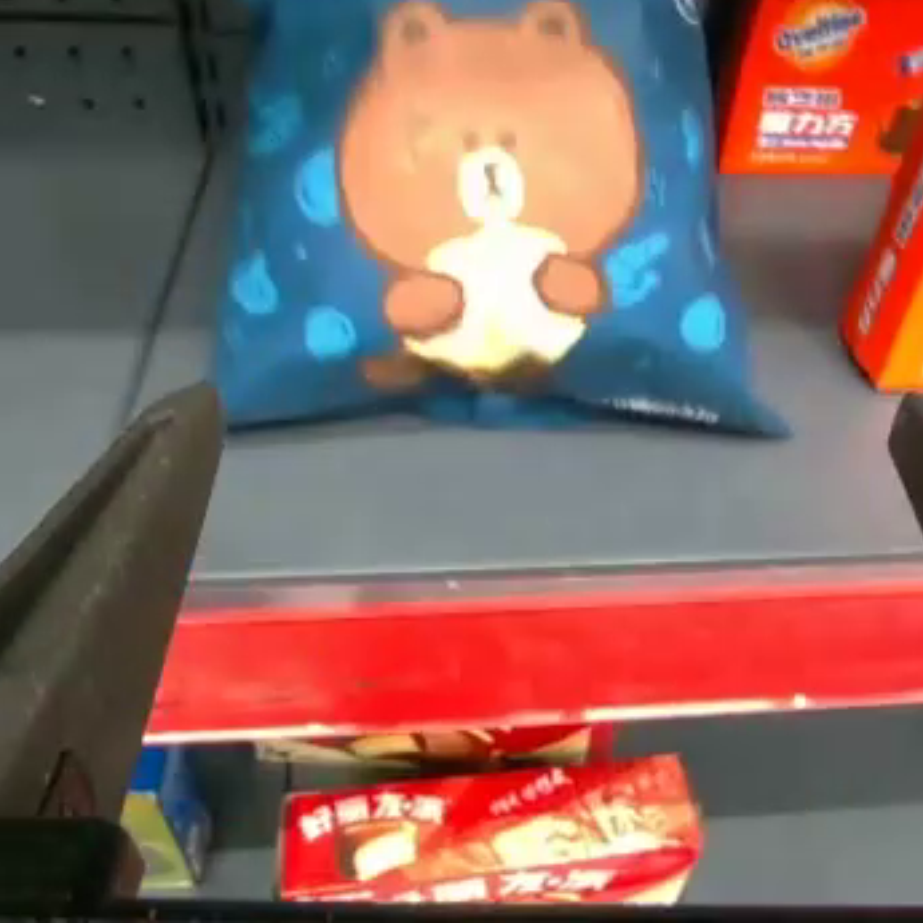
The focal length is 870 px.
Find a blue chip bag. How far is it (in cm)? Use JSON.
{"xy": [480, 279], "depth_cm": 24.4}
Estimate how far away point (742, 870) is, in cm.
59.5
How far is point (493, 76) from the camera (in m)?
0.23
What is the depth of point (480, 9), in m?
0.23
